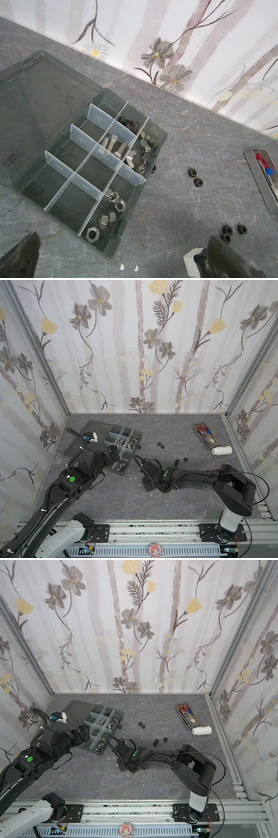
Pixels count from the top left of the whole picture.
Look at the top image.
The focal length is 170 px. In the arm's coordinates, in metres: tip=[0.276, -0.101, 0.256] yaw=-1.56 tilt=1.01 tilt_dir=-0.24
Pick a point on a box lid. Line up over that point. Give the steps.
Box lid: pixel (6, 116)
Where the gripper would land: (68, 245)
Gap right in the picture ≈ -0.158 m
Gap up in the picture ≈ 0.226 m
Picture right, in the arm's axes = (cos(yaw), sin(yaw)) = (cos(-1.56), sin(-1.56)) = (0.011, -1.000)
Picture up, in the arm's axes = (-sin(yaw), cos(yaw)) = (1.000, 0.011)
Move = gap right × picture right + gap up × picture up = -0.158 × (0.011, -1.000) + 0.226 × (1.000, 0.011) = (0.224, 0.160) m
New position = tip + move = (0.276, -0.101) + (0.224, 0.160) = (0.500, 0.059) m
Distance to move = √(0.224² + 0.160²) = 0.275 m
Lined up already (within 0.02 m)? 0.275 ≥ 0.02, so no
